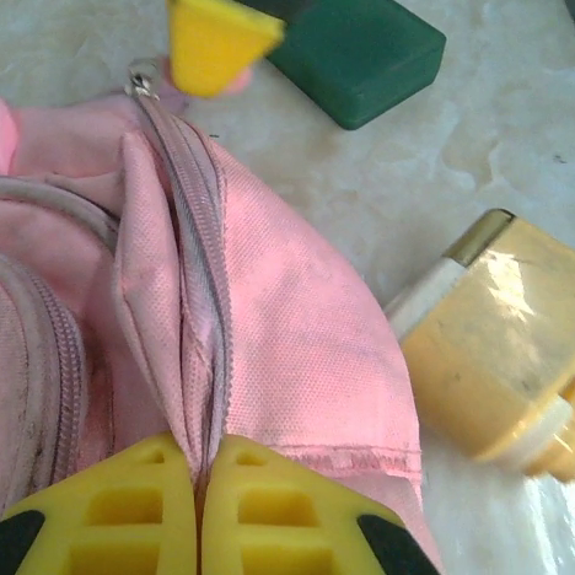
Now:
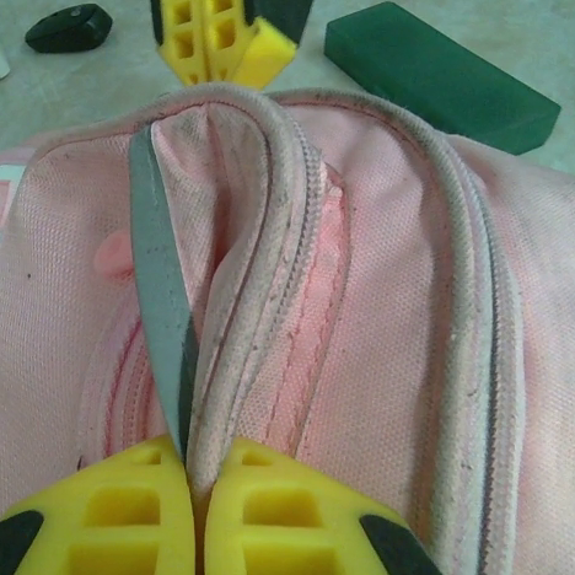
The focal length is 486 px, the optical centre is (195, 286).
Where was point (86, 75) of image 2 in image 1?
out of view
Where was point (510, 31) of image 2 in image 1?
out of view
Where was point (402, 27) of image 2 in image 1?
out of view
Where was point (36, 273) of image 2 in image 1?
out of view
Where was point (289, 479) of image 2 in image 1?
on the gripper
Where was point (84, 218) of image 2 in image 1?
out of view
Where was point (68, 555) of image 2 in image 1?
on the gripper
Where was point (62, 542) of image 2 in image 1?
on the gripper
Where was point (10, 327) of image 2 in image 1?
out of view
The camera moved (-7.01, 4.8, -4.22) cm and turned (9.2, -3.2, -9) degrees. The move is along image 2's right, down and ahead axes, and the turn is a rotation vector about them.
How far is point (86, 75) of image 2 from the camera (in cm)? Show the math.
In image 1: out of view, so can't triangulate
Depth by eye ~ 48.3 cm
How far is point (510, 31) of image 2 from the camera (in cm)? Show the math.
In image 1: out of view, so can't triangulate
Depth by eye ~ 41.9 cm
